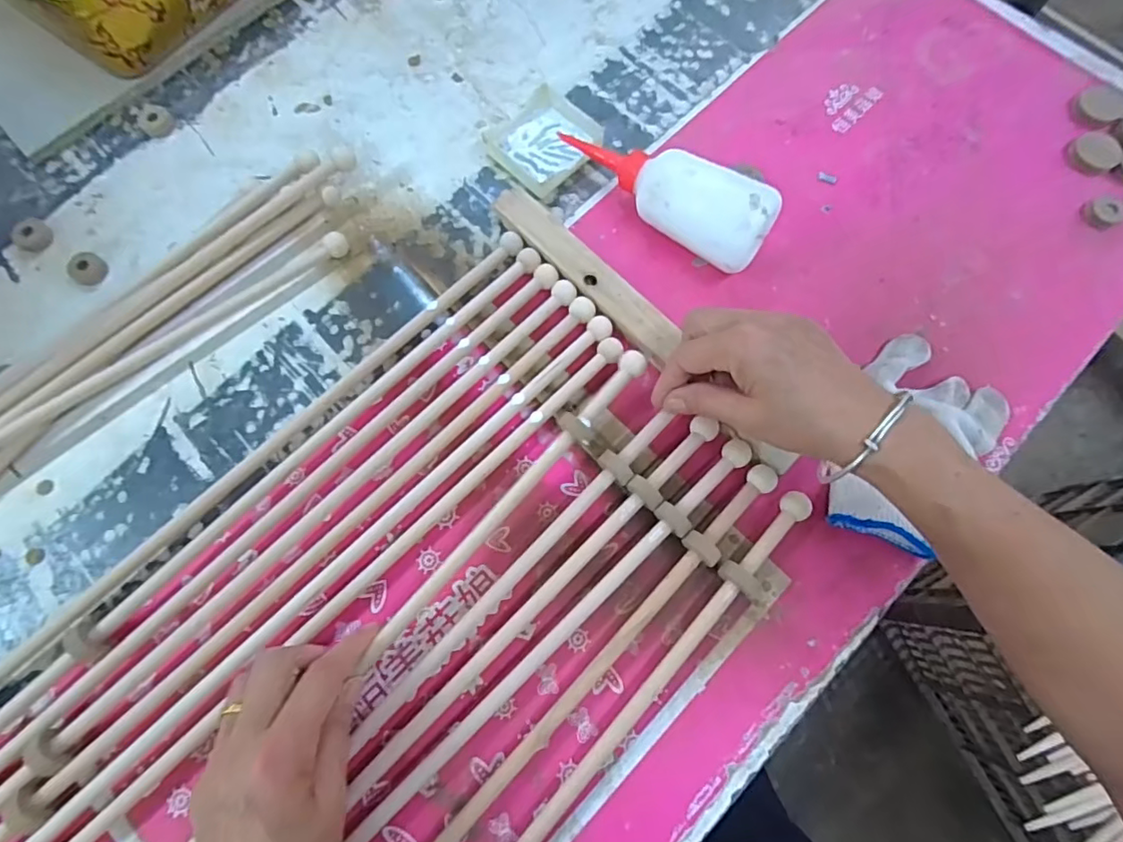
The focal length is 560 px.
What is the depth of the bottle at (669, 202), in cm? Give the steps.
Endpoints: (557, 133), (757, 252)
Real size ~ 17.6 cm
Size in the image = sqrt((757 - 557)**2 + (252 - 133)**2) = 233 px
Depth = focal length * real size / size in the image = 560 * 17.6 / 233 = 42.3 cm
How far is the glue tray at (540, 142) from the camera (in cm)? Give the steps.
Endpoints: (576, 106), (510, 176)
Real size ~ 8.0 cm
Size in the image = sqrt((576 - 510)**2 + (176 - 106)**2) = 96 px
Depth = focal length * real size / size in the image = 560 * 8.0 / 96 = 46.7 cm
